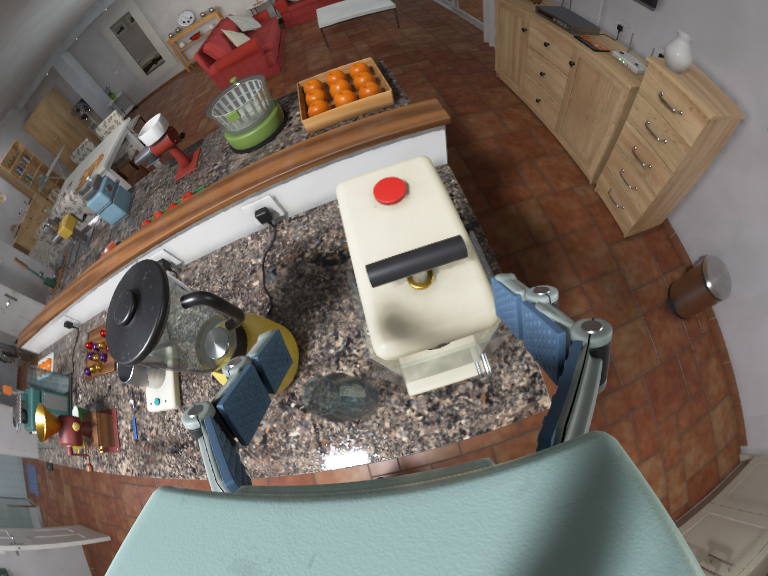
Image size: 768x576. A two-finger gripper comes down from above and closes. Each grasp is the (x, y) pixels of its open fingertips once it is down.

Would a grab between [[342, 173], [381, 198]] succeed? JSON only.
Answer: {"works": false, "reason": "finger_hits_object"}

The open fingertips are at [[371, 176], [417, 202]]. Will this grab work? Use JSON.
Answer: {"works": true}

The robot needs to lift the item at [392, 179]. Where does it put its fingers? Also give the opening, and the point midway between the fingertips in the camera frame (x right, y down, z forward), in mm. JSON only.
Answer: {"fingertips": [[364, 200], [416, 185]], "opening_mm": 57, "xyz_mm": [7, -101, 316]}

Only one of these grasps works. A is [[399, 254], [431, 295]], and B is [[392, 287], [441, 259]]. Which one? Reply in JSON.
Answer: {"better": "A", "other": "too_narrow"}

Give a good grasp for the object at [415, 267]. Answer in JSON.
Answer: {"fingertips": [[416, 244], [424, 302]]}

